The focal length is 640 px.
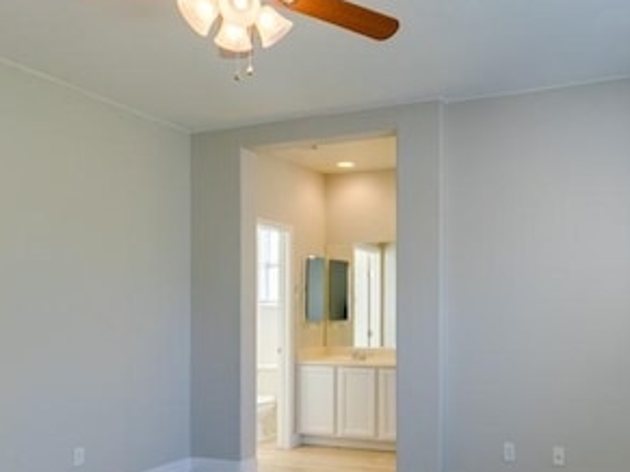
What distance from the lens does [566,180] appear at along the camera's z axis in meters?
4.14

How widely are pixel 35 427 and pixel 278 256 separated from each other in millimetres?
2874

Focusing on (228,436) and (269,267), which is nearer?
(228,436)

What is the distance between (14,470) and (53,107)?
7.49 feet

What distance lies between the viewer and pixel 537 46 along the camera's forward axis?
3608mm

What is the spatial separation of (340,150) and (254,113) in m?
1.14

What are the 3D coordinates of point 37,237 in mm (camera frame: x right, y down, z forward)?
(-1702, 33, 4306)

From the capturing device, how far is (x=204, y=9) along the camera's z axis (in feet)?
8.37

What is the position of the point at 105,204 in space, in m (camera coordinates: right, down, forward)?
(-1.44, -0.19, 4.80)

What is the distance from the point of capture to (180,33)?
3652mm

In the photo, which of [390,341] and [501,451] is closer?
[501,451]

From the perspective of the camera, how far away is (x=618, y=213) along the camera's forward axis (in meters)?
3.95

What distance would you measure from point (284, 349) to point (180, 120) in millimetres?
2409

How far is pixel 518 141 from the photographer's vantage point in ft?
14.2

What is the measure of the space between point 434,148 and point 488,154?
0.38m

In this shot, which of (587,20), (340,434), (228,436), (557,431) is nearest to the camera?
(587,20)

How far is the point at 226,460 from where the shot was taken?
16.9 ft

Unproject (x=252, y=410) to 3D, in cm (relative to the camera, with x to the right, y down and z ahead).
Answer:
(-49, 144, 525)

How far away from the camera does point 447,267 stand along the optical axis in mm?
4491

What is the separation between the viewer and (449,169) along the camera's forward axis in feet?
15.0

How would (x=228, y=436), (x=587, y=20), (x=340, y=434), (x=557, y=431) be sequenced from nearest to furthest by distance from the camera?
(x=587, y=20)
(x=557, y=431)
(x=228, y=436)
(x=340, y=434)

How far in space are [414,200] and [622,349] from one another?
1.74m

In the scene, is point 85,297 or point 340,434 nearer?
point 85,297
